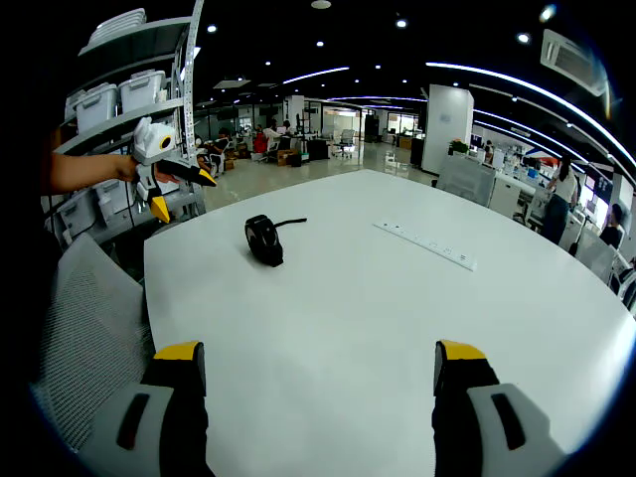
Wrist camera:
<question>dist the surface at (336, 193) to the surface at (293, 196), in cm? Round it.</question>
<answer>16cm</answer>
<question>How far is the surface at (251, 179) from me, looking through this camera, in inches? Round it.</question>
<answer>142in</answer>
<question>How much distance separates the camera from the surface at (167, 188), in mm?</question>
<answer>990mm</answer>
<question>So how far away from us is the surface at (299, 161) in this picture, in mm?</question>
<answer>4475mm</answer>
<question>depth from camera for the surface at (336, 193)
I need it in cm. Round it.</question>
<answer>78cm</answer>
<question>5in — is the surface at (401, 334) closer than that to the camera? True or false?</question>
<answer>false</answer>
